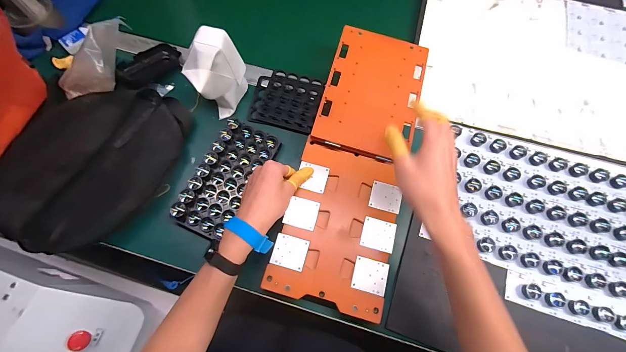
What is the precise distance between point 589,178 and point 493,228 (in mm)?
195

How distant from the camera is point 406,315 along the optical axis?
423 millimetres

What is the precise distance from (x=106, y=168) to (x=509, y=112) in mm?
698

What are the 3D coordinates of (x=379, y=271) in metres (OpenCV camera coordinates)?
(0.095, 0.135, 0.413)

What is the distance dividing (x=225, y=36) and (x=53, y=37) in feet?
1.287

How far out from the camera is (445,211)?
31.4 cm

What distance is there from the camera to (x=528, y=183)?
48.9cm

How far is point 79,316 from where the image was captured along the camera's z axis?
467 mm

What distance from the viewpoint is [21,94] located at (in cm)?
46.0

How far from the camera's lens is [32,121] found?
1.537 ft

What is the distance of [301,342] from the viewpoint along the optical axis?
536 mm

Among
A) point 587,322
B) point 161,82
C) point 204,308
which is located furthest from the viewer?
point 161,82

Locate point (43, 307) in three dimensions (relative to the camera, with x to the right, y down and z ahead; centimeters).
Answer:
(-40.8, 19.9, 44.0)

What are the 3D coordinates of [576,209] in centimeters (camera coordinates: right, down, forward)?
(42.8, 5.4, 47.3)

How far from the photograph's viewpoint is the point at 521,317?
42.9cm

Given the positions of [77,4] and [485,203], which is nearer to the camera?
[485,203]

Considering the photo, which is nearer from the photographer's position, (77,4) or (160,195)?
(160,195)

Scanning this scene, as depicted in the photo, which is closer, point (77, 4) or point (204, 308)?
point (204, 308)

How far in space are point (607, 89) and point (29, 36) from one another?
1.105 metres

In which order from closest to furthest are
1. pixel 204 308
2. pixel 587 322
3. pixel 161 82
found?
pixel 204 308
pixel 587 322
pixel 161 82

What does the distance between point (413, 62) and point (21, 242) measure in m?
0.669

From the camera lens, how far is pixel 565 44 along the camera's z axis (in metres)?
0.585

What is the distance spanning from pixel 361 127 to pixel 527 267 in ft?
1.084
